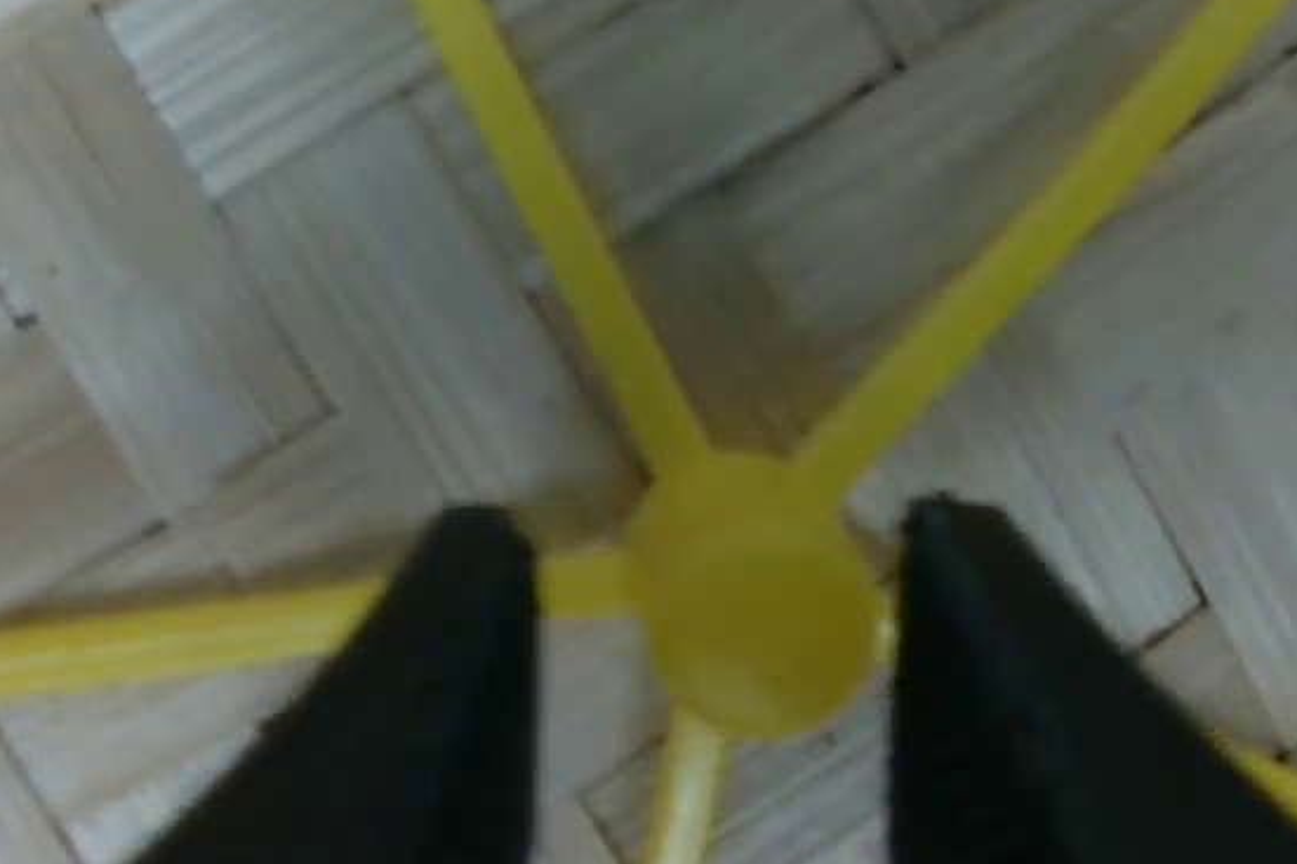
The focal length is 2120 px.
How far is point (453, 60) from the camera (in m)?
0.137
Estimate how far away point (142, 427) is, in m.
0.137
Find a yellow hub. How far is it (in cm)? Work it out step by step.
Pixel: (747, 573)
Endpoints: (686, 463), (817, 726)
Apparent size = sqrt((817 - 686)**2 + (726 - 463)**2) = 294 px
Physical size ~ 1.8 cm
Depth = focal length * physical size / apparent size = 2120 * 1.8 / 294 = 13.0 cm
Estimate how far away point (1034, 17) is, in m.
0.145
